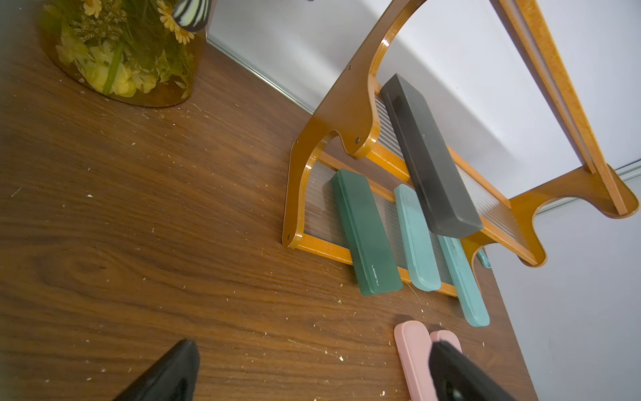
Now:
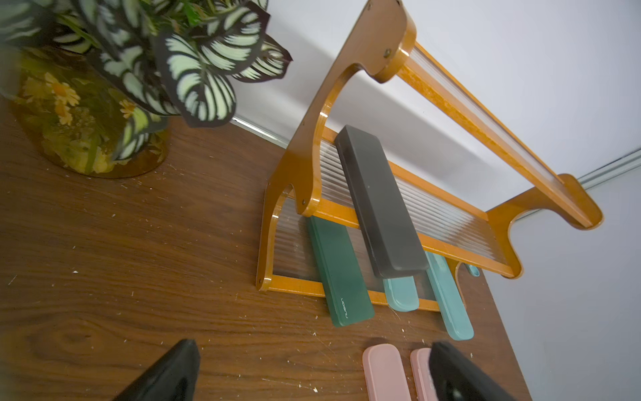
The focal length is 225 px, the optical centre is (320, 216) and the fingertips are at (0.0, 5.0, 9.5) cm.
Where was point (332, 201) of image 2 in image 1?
[384, 146]
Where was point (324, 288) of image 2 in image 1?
[352, 254]
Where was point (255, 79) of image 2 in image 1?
out of view
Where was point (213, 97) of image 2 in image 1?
out of view
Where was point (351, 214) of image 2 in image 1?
[401, 163]
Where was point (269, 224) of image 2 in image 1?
[301, 176]
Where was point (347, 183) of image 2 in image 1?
[395, 134]
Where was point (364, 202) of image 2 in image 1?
[417, 151]
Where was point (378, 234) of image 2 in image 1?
[436, 183]
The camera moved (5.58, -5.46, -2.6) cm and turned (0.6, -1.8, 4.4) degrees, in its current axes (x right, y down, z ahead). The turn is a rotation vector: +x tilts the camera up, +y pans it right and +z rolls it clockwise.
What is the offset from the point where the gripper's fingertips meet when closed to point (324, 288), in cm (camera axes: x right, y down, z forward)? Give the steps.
Same point in image 1: (352, 254)
Lens distortion: small
Corrected for the turn = (352, 254) rotated by (-0.6, 1.8, -4.4) degrees = (362, 254)
Parallax in x = 362 - 324 = 38 px
Pixels from centre = 362 - 320 = 42 px
Depth = (focal length * move right - pixels from centre * move ahead) / parallax = (225 * 5.58 - 42 * (-2.6)) / 38 = (1255.5 - (-109.2)) / 38 = 1364.7 / 38 = 35.9 cm
Right of the camera ~ 0.6 cm
Down from the camera ~ 10.6 cm
From the fingertips = (right, down, depth) - fingertips = (0.6, 10.6, 35.9) - (0.0, 5.0, 9.5) = (0.6, 5.6, 26.4) cm
Between the fingers? no
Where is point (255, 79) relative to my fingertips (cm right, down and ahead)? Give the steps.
Same point in image 1: out of view, so can't triangulate
Depth by eye ~ 18.7 cm
Right of the camera ~ -5.4 cm
Down from the camera ~ -10.7 cm
From the fingertips = (right, down, depth) - fingertips = (-5.4, -10.7, 18.7) - (0.0, 5.0, 9.5) = (-5.4, -15.7, 9.2) cm
Between the fingers? no
